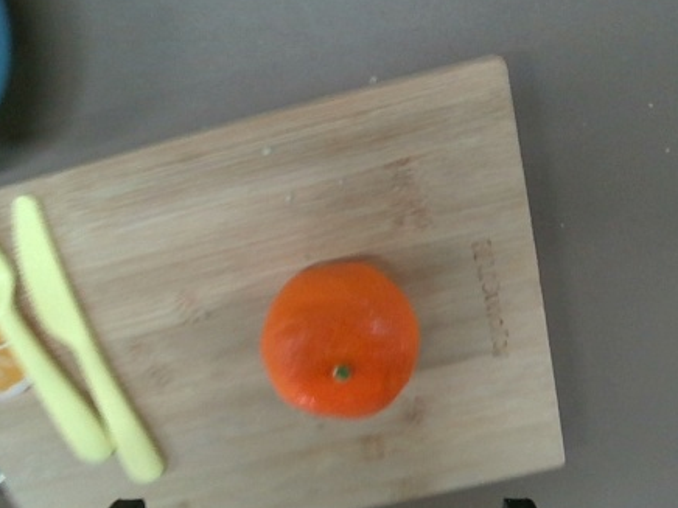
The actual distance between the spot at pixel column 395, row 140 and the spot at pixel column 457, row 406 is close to 153 millimeters.
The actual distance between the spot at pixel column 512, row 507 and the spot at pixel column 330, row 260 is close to 181 millimeters.
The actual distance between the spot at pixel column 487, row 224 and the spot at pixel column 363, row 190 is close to 64 millimeters.
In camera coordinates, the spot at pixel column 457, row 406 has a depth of 333 millimeters.
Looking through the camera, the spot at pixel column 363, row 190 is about 291 millimeters away.
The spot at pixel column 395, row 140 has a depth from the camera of 283 millimeters.
